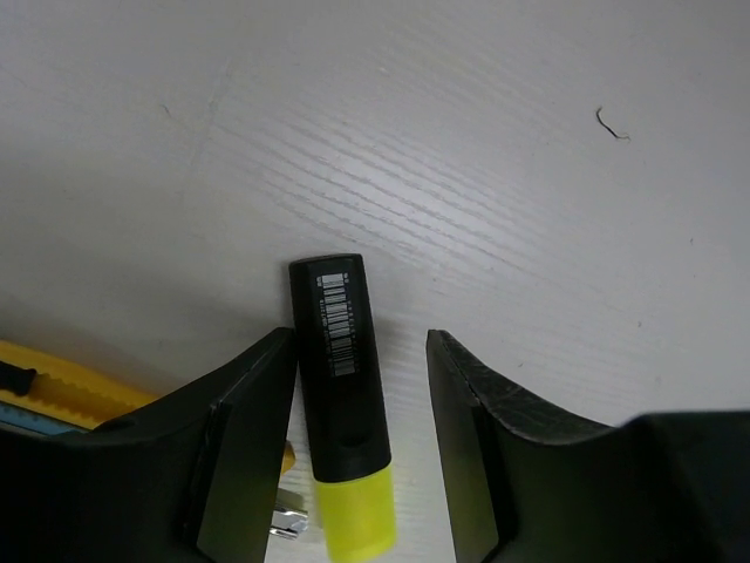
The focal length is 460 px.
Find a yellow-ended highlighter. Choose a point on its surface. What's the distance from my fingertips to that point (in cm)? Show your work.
Where the fingertips would meet: pixel (360, 338), depth ≈ 14.9 cm
Yellow-ended highlighter: pixel (345, 409), depth ≈ 14.6 cm
Forward = object depth - fingertip depth = 14.6 - 14.9 = -0.3 cm
Right of the fingertips ≈ -0.5 cm
Down from the fingertips ≈ 2.3 cm
Distance = √(forward² + right² + down²) = √((-0.3)² + (-0.5)² + 2.3²) = 2.4 cm
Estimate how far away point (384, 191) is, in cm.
15.5
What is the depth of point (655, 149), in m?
0.190
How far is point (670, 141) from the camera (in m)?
0.192
